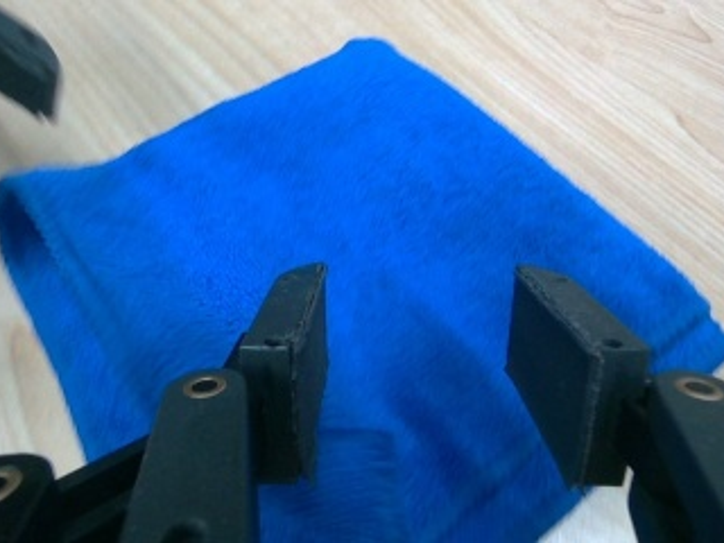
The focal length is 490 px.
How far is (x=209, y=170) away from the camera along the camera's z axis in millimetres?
160

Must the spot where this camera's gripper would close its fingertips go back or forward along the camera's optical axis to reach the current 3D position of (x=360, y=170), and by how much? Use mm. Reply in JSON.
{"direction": "forward", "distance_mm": 45}

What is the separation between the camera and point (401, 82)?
0.557ft

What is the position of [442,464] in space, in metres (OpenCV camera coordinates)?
(0.018, 0.042, 0.107)

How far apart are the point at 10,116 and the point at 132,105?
0.162ft

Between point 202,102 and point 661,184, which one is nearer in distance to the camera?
point 661,184

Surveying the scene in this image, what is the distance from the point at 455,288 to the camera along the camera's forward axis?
137 millimetres

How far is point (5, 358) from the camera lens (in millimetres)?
151

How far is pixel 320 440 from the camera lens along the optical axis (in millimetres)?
108

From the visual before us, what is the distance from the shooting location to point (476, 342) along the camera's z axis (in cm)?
12.5

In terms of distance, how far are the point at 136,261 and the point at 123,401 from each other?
0.046 m

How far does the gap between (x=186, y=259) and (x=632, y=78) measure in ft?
0.615

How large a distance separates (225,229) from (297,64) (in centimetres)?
10.1

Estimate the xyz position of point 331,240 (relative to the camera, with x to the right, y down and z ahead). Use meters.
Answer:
(-0.009, -0.009, 0.147)

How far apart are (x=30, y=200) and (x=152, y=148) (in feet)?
0.126

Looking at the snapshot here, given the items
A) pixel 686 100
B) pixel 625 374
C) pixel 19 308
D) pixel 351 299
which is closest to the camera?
pixel 625 374

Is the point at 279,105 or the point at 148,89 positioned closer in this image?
the point at 279,105

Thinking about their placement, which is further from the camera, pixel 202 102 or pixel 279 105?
pixel 202 102

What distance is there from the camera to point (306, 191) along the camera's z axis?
0.156 meters

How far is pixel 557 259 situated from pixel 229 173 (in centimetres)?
10.3

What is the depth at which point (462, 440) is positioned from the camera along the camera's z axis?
0.117 m

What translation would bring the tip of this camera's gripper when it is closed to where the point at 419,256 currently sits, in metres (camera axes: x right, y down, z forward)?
(0.005, -0.011, 0.032)

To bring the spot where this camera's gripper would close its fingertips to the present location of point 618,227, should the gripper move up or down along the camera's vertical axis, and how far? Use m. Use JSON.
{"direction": "up", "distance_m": 0.019}

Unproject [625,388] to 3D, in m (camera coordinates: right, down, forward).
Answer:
(0.037, 0.016, 0.068)

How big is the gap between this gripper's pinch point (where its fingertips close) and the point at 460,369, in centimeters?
2.6

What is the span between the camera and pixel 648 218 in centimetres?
16.5

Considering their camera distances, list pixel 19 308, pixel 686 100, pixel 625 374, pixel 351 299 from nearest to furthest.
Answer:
pixel 625 374
pixel 351 299
pixel 19 308
pixel 686 100
